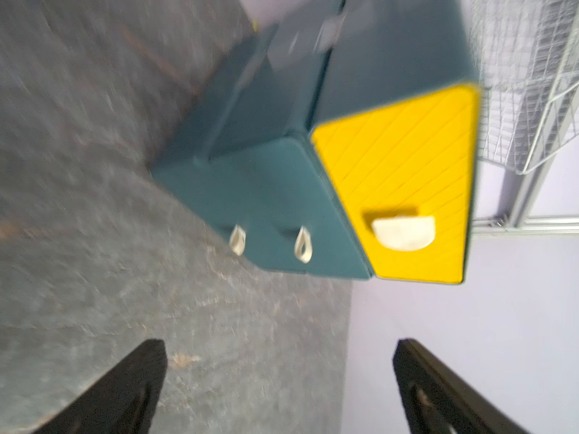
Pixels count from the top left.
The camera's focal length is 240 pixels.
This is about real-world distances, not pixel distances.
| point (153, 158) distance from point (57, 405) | 17.3 cm |
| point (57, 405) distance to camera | 14.7 cm |
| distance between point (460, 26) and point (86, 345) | 27.9 cm |
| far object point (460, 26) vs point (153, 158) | point (153, 158) |
